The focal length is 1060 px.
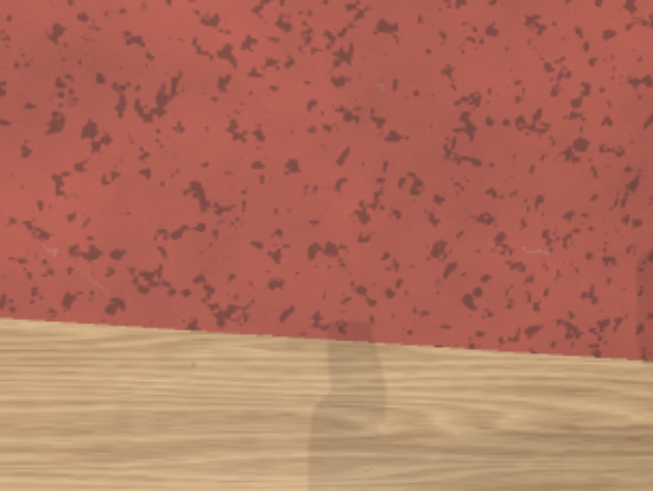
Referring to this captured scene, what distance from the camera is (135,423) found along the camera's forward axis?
38.0 centimetres

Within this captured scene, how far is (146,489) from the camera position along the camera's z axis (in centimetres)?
39.0

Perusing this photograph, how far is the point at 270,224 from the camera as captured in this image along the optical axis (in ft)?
1.190

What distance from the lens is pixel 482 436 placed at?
40.4cm

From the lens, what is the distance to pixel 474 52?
1.158 feet

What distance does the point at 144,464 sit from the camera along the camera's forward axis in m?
0.386

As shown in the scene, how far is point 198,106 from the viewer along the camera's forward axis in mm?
346

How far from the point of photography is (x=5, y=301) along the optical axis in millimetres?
358

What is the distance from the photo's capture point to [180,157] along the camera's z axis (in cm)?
35.1
